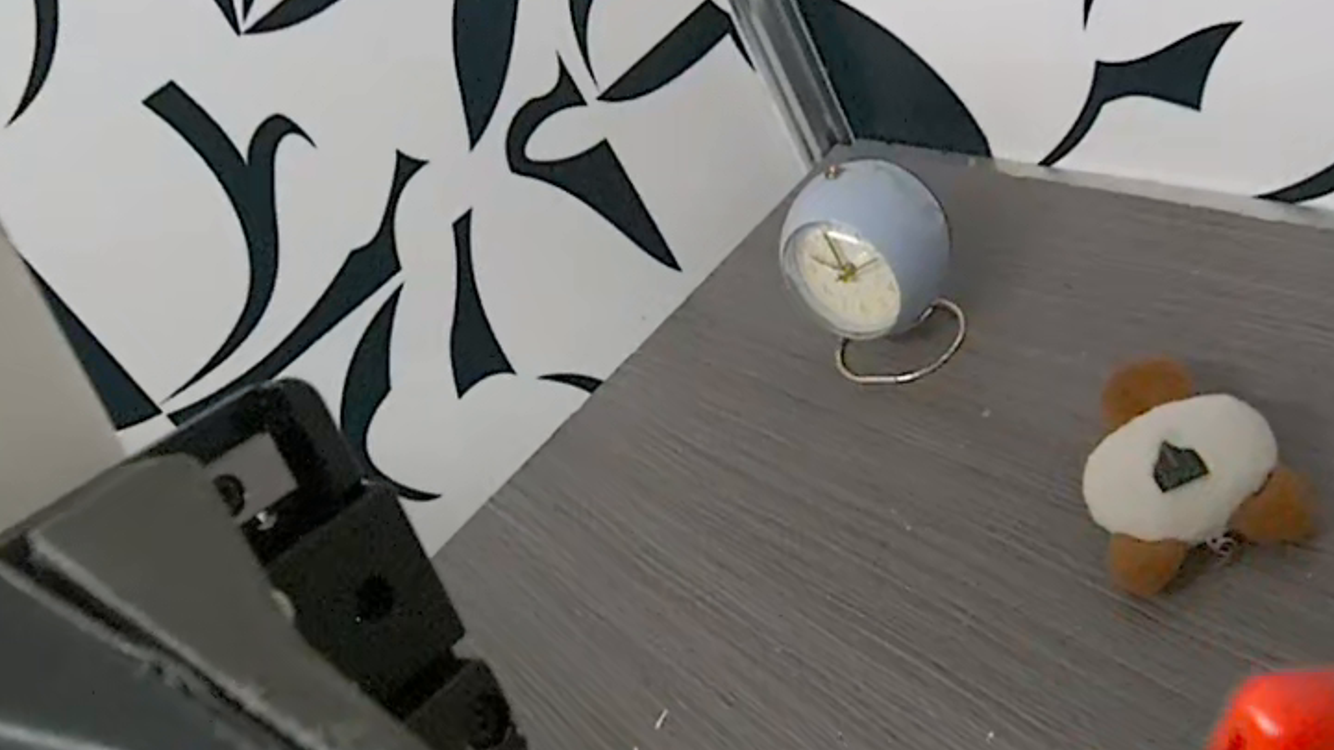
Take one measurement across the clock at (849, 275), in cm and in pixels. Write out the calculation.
Real size ≈ 8.7 cm
Endpoints: (792, 287), (948, 256)
Apparent size = √((948 − 792)² + (287 − 256)²) = 159 px
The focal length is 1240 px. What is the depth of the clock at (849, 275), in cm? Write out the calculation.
Distance from the camera = focal length × real size / apparent size = 1240 × 8.7 / 159 = 67.8 cm
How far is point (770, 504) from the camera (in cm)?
66.0
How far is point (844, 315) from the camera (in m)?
0.678
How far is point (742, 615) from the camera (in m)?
0.611
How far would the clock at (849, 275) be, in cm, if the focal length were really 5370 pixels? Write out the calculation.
Distance from the camera = focal length × real size / apparent size = 5370 × 8.7 / 159 = 293.8 cm
